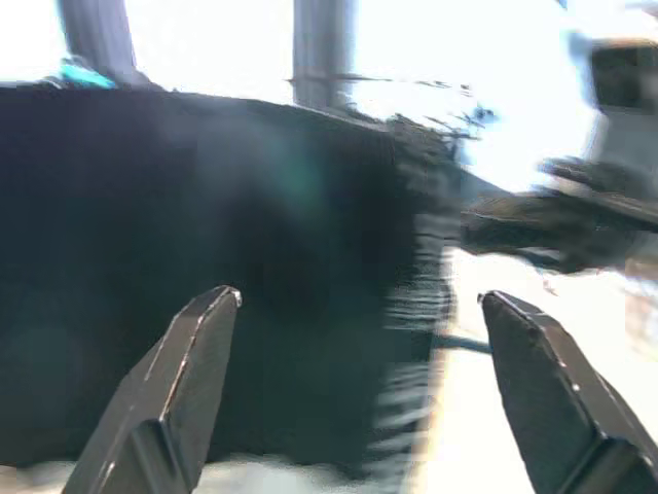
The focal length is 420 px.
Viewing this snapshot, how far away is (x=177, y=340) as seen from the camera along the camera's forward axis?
80 mm

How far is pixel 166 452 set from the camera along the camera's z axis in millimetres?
68

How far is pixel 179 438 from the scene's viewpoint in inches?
2.77

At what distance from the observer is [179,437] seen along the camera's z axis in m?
0.07

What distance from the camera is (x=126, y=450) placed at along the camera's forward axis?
0.204 feet

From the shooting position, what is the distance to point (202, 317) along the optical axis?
0.281 feet

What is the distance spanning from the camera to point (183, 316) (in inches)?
3.50

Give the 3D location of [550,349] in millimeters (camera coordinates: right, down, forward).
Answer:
(42, 20, 80)

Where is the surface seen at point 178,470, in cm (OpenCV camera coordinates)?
(-2.7, 3.9, 7.2)

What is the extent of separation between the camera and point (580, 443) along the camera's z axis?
6.9 centimetres
